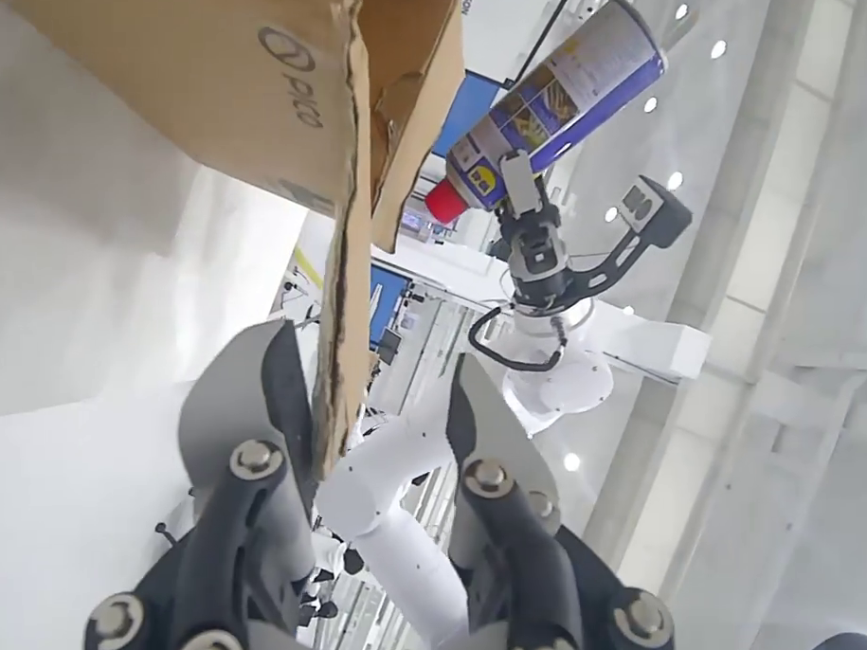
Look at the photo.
**Question:** Ignore everything else; how wide is the spray can near (612, 58)? Answer in inches.
**Answer:** 2.4 inches

**Question:** Which has the lower depth value, the spray can near (612, 58) or the box near (283, 27)?
**Answer:** the box

**Question:** If I drew a straight line from the box near (283, 27) to the spray can near (612, 58), how long would it be? Answer in inches.
**Answer:** 11.0 inches

